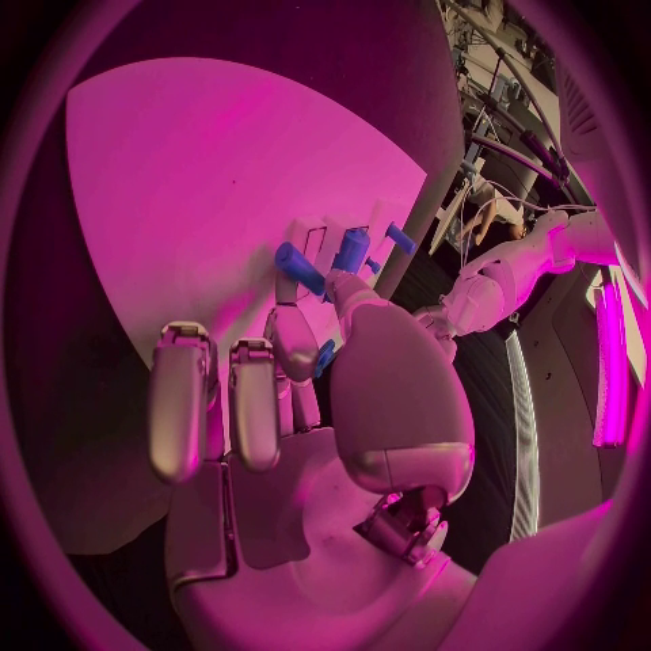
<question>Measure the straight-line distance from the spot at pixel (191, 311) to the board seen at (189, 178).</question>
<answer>Roughly 59 mm</answer>
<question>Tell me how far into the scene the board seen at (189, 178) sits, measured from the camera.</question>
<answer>Roughly 54 mm</answer>
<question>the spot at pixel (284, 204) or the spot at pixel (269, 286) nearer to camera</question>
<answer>The spot at pixel (284, 204)</answer>
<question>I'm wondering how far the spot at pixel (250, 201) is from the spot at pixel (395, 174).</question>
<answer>Roughly 175 mm</answer>
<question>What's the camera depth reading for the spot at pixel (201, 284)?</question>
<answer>Roughly 87 mm</answer>
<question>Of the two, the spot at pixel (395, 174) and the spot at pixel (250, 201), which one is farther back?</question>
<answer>The spot at pixel (395, 174)</answer>
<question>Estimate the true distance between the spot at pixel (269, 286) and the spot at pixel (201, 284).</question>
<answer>Roughly 54 mm</answer>
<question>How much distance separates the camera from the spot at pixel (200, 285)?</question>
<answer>Roughly 87 mm</answer>
